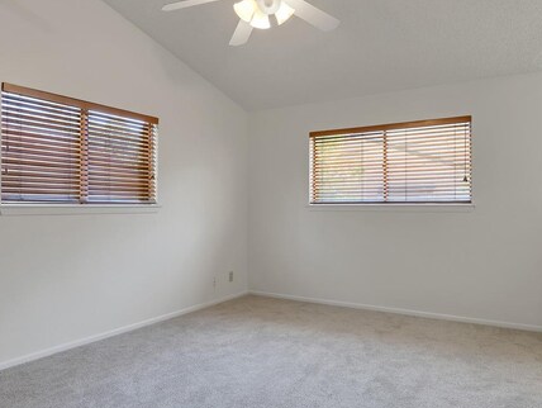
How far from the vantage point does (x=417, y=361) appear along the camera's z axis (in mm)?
3081

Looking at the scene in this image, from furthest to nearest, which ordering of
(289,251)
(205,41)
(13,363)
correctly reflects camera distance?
(289,251), (205,41), (13,363)

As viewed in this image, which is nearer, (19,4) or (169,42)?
(19,4)

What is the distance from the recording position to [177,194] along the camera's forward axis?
4447 millimetres

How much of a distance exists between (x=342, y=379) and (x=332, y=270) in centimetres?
210

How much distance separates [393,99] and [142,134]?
8.36 feet

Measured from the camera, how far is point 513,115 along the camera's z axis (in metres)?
3.91

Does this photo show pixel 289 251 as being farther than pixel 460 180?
Yes

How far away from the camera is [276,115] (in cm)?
523

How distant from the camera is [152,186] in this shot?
4.22 m

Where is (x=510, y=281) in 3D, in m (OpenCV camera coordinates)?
(2.17, 0.70, 3.92)

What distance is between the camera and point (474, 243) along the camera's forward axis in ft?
13.4

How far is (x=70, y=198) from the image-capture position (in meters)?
3.54

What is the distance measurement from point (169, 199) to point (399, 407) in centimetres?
285

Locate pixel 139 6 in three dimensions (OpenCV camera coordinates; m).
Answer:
(-1.12, -1.69, 3.73)

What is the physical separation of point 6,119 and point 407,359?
10.9 feet

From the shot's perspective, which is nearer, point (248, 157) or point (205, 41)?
point (205, 41)

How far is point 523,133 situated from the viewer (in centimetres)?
387

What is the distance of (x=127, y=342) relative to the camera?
356cm

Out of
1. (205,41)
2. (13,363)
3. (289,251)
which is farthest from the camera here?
(289,251)

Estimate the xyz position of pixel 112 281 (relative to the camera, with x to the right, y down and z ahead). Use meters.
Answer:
(-1.38, 0.68, 3.78)

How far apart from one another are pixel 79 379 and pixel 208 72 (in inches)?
125

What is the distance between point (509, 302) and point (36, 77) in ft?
14.3
